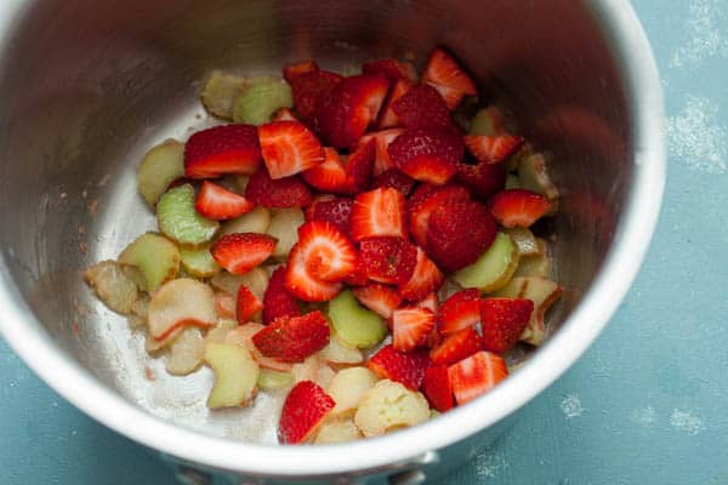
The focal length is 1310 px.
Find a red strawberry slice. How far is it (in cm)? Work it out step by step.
Pixel: (222, 152)
Edges: (185, 159), (259, 143)
Size in pixels = sqrt((259 - 185)**2 + (159 - 143)**2) = 76 px
Actual size ~ 2.7 cm
Distance = focal length * actual size / size in pixels = 1310 * 2.7 / 76 = 46.5 cm
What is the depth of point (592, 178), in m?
0.425
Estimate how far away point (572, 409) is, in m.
0.451
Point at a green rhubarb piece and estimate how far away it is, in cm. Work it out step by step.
Pixel: (490, 266)
Edges: (462, 286), (515, 246)
Size in pixels = sqrt((515 - 462)**2 + (286 - 246)**2) = 66 px
Actual size ~ 2.2 cm
Distance = focal length * actual size / size in pixels = 1310 * 2.2 / 66 = 43.7 cm
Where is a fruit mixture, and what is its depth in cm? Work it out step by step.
Pixel: (340, 247)
Edges: (85, 277), (555, 207)
Size in pixels = sqrt((555 - 85)**2 + (277 - 207)**2) = 475 px
Actual size ~ 16.4 cm
Distance = focal length * actual size / size in pixels = 1310 * 16.4 / 475 = 45.2 cm
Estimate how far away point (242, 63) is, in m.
0.496
